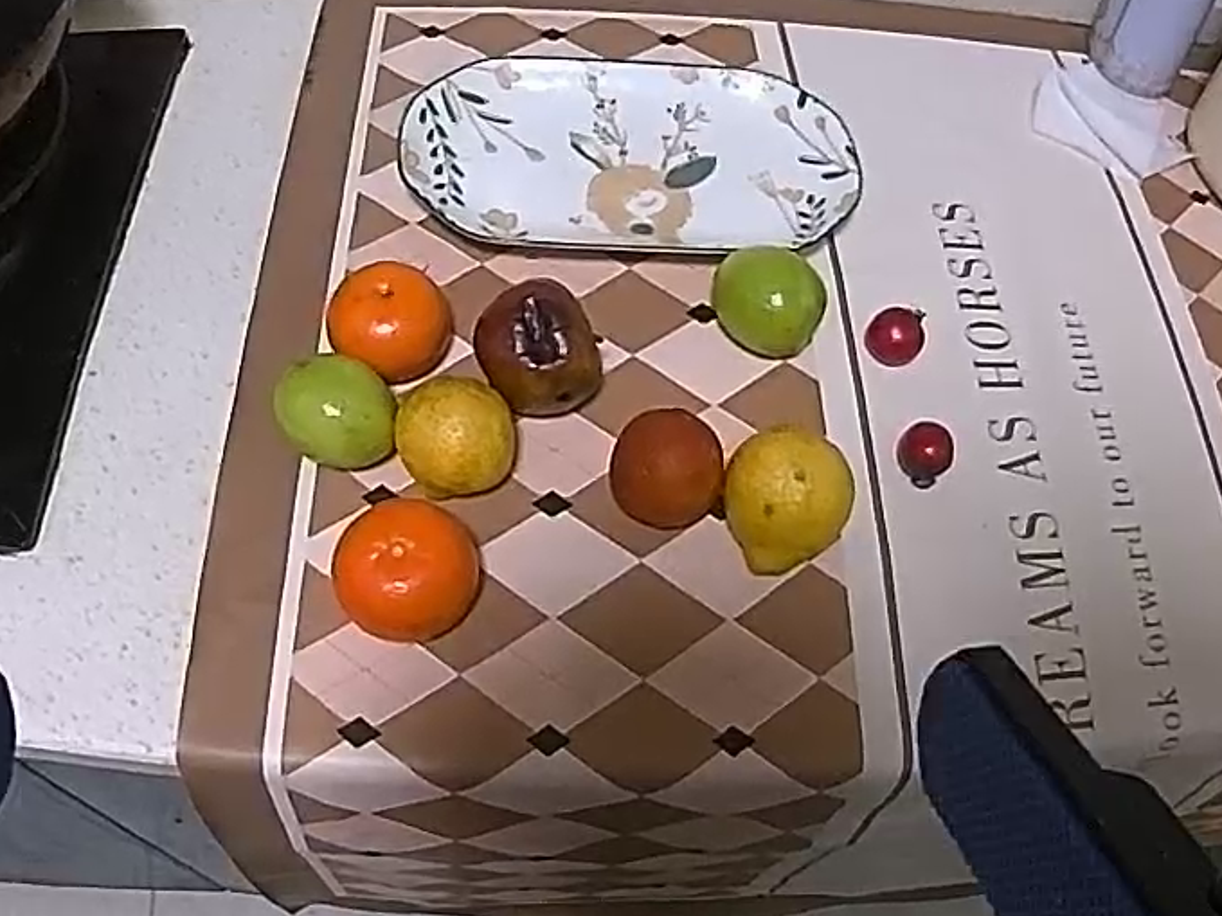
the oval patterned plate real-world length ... 28.0 centimeters
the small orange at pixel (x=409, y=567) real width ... 6.6 centimeters
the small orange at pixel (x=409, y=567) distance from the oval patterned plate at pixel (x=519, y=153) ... 29.5 centimeters
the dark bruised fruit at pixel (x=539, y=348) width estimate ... 5.6 centimeters
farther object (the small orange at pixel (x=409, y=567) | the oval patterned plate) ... the oval patterned plate
